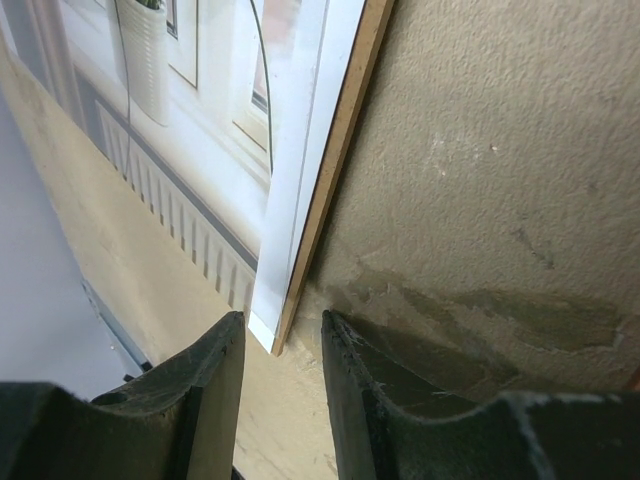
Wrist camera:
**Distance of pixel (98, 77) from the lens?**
~20.0 cm

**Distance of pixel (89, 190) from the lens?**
~33.2 cm

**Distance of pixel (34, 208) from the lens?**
~53.3 cm

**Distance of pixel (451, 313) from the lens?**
~10.7 cm

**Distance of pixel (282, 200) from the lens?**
~13.0 cm

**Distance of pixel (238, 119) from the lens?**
~12.9 cm

